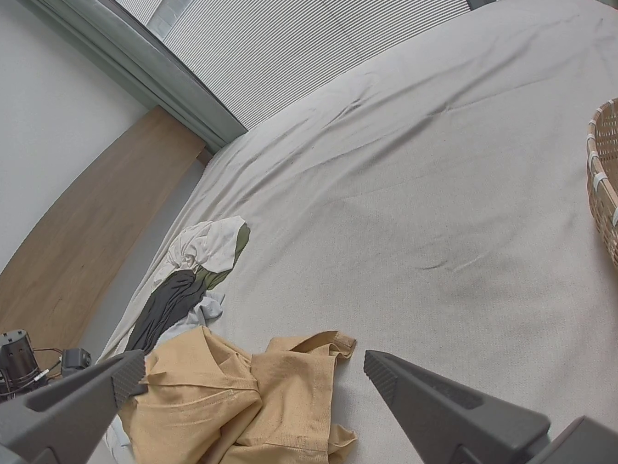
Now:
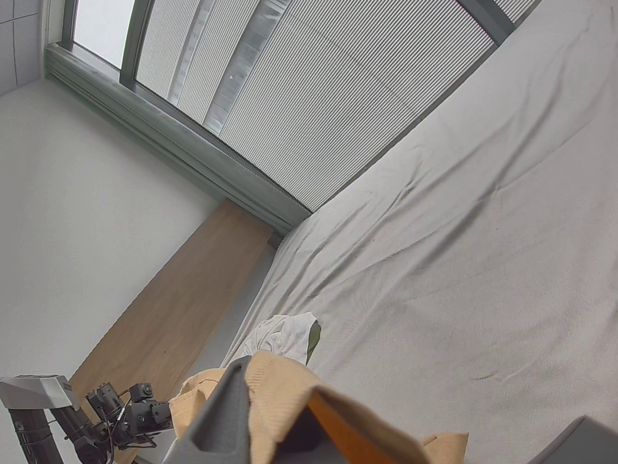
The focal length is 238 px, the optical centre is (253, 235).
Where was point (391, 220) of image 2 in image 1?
[333, 131]
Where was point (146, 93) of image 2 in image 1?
out of view
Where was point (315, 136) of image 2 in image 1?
[265, 49]
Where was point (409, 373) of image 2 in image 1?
[347, 264]
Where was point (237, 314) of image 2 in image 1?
[161, 228]
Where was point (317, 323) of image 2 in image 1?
[247, 226]
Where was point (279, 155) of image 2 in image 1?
[222, 65]
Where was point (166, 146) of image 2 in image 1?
[97, 42]
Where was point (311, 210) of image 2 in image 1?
[247, 128]
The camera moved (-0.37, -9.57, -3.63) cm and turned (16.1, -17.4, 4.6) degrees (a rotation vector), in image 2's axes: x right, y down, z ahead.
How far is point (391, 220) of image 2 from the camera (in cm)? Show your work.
Match in image 1: (333, 131)
Lens distortion: too large to triangulate
Depth: about 59.0 cm
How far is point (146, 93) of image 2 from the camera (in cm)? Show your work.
Match in image 1: out of view, so can't triangulate
Depth: about 145.0 cm
